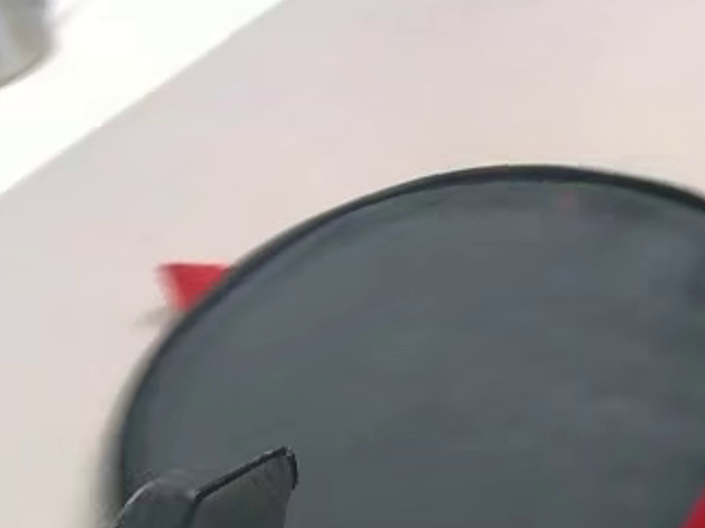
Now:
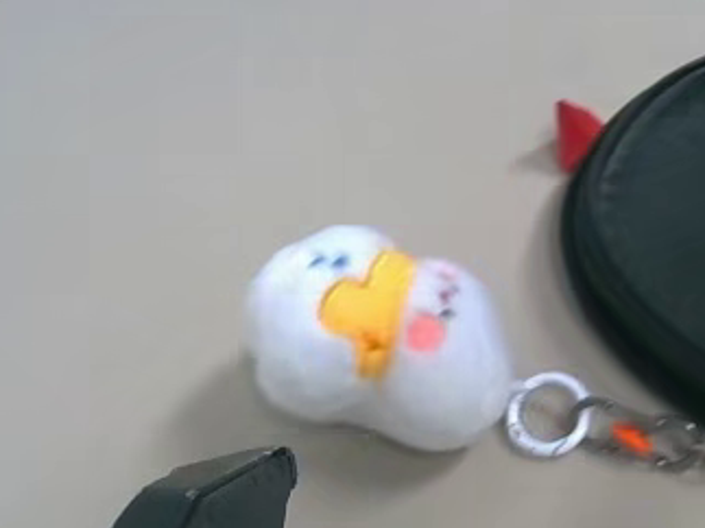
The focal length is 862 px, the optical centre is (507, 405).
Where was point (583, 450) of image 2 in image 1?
out of view
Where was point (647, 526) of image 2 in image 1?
out of view
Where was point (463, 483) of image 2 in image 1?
out of view
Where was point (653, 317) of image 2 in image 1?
out of view
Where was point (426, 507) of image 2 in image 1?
out of view
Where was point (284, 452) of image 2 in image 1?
on the gripper
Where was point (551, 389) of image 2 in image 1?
out of view
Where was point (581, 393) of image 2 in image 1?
out of view
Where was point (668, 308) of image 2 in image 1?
out of view
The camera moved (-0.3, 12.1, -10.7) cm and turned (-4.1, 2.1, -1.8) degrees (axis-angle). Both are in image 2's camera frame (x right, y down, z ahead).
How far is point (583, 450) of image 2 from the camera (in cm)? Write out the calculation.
Same point in image 1: out of view, so can't triangulate
Depth by eye ≈ 21.3 cm
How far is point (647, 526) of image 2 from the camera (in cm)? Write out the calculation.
Same point in image 1: out of view, so can't triangulate
Depth by eye ≈ 20.0 cm
